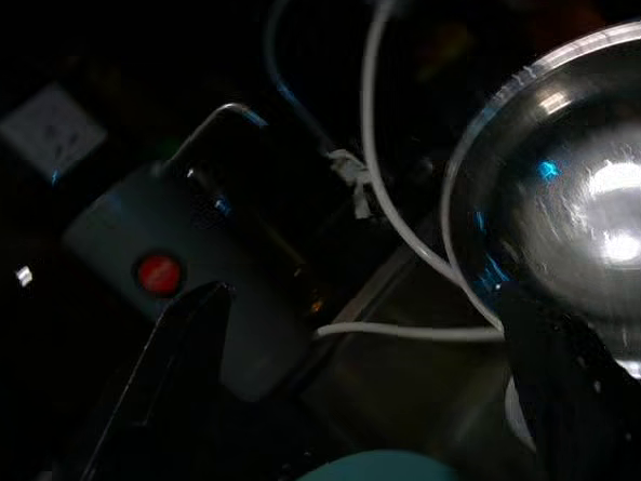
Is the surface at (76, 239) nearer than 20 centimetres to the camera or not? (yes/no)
No
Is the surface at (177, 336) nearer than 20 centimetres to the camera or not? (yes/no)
Yes
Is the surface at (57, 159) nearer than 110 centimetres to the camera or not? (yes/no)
Yes
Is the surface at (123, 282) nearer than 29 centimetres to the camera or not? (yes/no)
No
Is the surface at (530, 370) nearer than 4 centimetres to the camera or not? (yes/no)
No
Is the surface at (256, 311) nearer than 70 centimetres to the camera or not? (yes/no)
Yes
